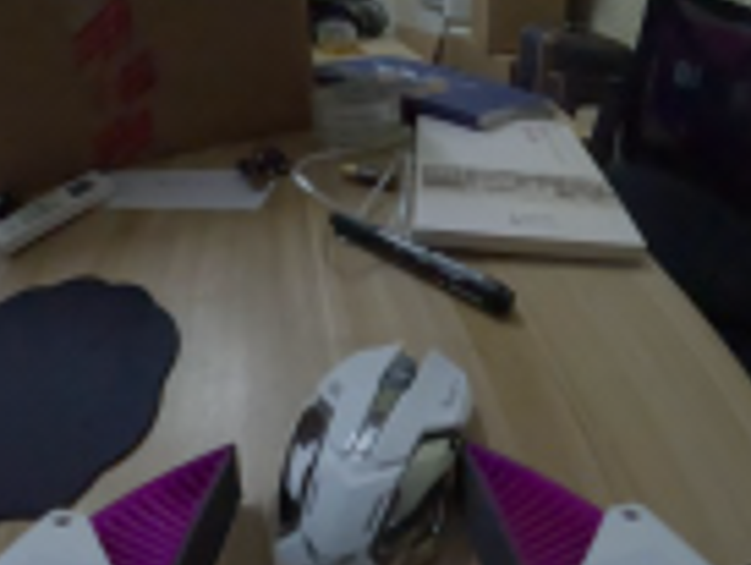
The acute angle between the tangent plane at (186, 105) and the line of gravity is 1°.
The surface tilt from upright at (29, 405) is 89°.
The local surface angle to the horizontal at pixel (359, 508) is 38°.
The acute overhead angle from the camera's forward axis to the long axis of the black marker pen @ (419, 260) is 48°.
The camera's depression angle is 40°.
